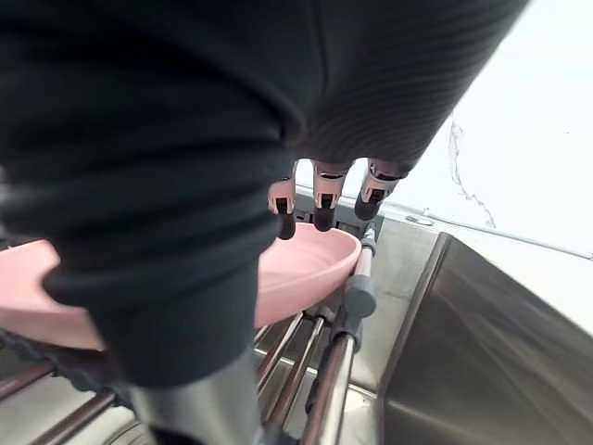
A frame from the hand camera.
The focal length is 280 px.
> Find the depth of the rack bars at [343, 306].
11.0 cm
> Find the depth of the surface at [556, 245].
35.3 cm
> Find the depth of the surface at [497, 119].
34.1 cm
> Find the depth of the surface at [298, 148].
8.1 cm
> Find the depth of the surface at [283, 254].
23.1 cm
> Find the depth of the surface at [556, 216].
34.7 cm
